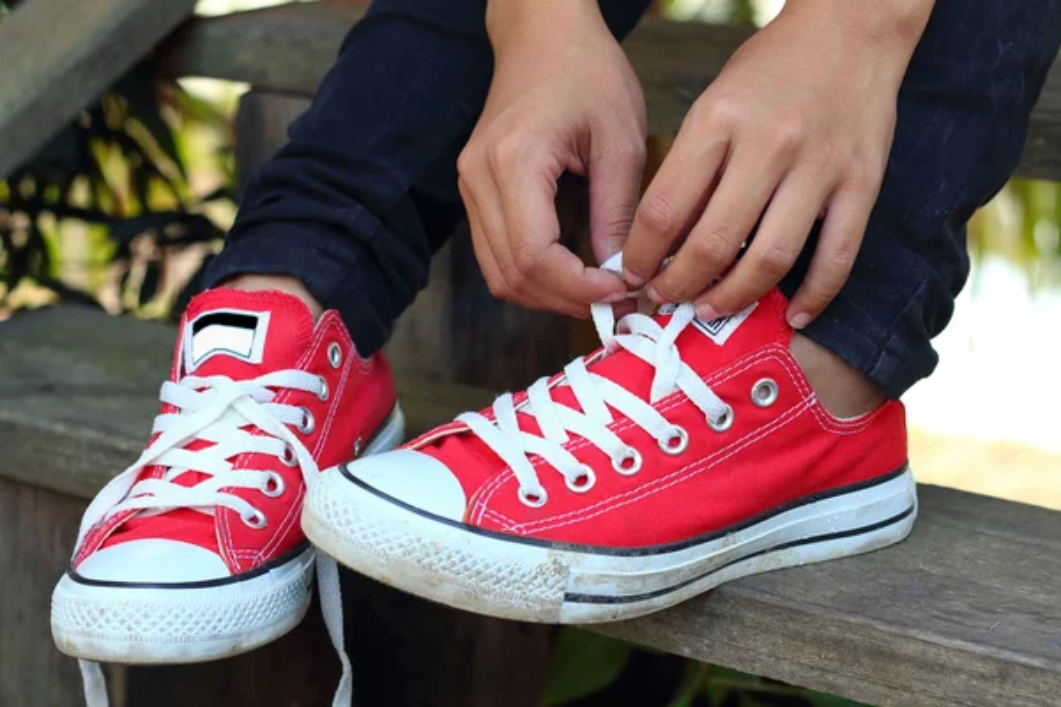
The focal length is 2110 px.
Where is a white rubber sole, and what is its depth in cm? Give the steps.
Location: (579, 568)
Endpoints: (319, 547), (908, 531)
Apparent size = sqrt((908 - 319)^2 + (547 - 531)^2) = 589 px
Physical size: about 24.7 cm
Depth = focal length * physical size / apparent size = 2110 * 24.7 / 589 = 88.5 cm
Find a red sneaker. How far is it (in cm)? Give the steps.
Location: (626, 478)
Endpoints: (308, 531), (902, 430)
Apparent size = sqrt((902 - 308)^2 + (531 - 430)^2) = 603 px
Physical size: about 26.0 cm
Depth = focal length * physical size / apparent size = 2110 * 26.0 / 603 = 91.0 cm
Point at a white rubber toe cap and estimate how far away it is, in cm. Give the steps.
Location: (154, 562)
Endpoints: (76, 568), (225, 564)
Apparent size = sqrt((225 - 76)^2 + (568 - 564)^2) = 149 px
Physical size: about 6.4 cm
Depth = focal length * physical size / apparent size = 2110 * 6.4 / 149 = 90.6 cm
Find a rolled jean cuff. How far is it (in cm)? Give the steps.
Location: (315, 274)
Endpoints: (230, 241), (395, 315)
Apparent size = sqrt((395 - 230)^2 + (315 - 241)^2) = 181 px
Physical size: about 8.7 cm
Depth = focal length * physical size / apparent size = 2110 * 8.7 / 181 = 101.4 cm
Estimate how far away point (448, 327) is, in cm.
135.9
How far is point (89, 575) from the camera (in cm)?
90.8
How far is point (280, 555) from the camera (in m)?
0.952
